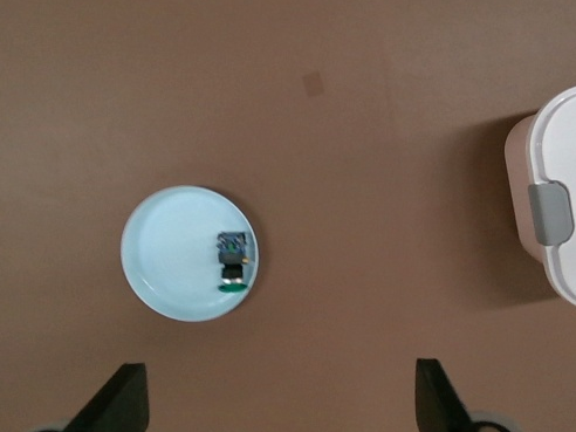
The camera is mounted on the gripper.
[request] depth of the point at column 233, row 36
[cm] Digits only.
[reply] 58.2
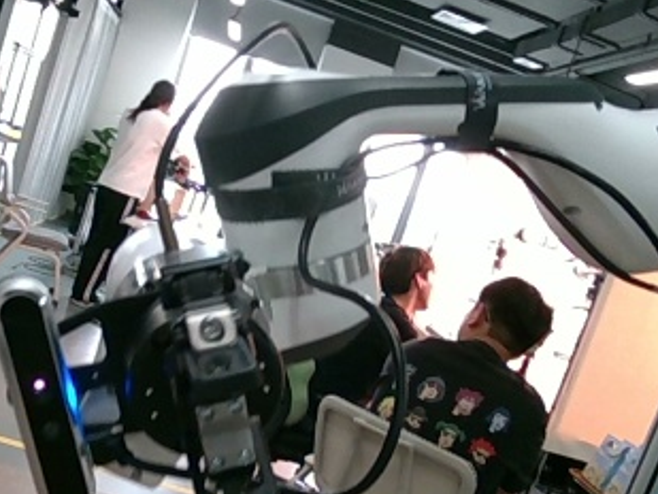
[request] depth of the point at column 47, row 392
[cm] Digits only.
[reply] 35.2
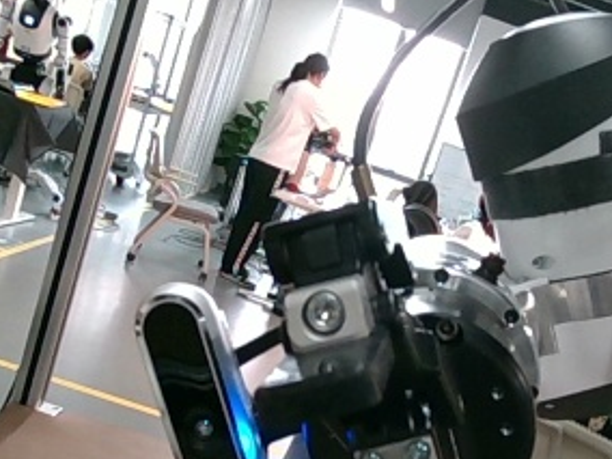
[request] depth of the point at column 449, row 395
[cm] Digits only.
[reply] 29.7
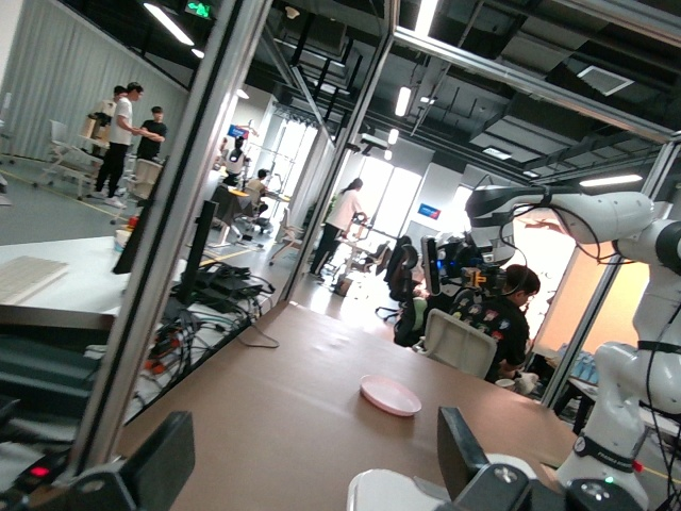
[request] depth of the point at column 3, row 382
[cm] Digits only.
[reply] 61.8
